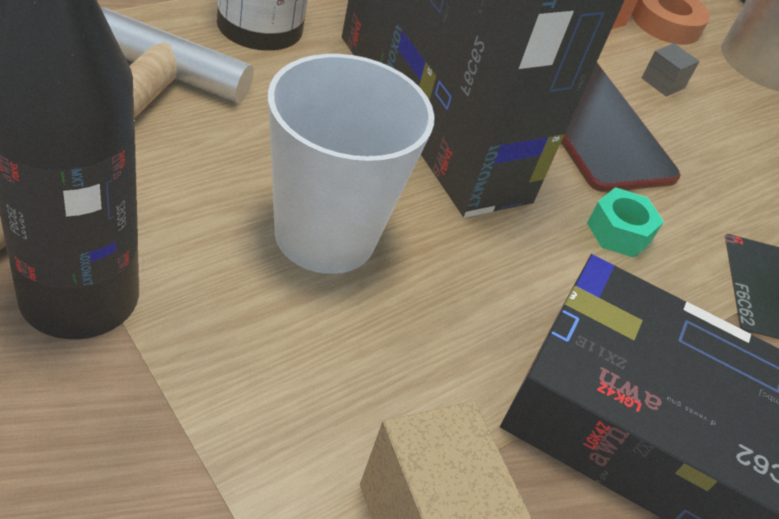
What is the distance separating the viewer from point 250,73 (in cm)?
56.6

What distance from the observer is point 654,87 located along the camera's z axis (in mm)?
687

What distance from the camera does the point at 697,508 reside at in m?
0.40

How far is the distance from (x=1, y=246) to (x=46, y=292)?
0.207 feet

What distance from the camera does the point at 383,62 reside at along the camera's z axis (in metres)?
0.59

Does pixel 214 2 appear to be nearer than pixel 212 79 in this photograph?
No

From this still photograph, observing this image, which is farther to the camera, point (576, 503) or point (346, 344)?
point (346, 344)

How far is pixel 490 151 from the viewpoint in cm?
49.7

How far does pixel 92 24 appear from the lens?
0.32 meters

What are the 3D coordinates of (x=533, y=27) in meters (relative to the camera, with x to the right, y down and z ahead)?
(0.074, -0.120, 0.436)

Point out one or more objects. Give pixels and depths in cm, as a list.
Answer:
- cube [669, 69]: 67.0 cm
- cup [329, 186]: 42.1 cm

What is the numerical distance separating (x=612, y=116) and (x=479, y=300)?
0.22 meters

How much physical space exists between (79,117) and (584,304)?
262 millimetres

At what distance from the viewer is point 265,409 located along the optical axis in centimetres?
41.7

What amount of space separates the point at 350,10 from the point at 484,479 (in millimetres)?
395

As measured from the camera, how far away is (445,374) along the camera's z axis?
45.3 centimetres

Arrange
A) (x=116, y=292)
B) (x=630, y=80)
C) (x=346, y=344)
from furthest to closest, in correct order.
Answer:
(x=630, y=80) > (x=346, y=344) > (x=116, y=292)

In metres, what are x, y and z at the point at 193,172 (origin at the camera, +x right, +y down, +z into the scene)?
(-0.120, -0.053, 0.518)
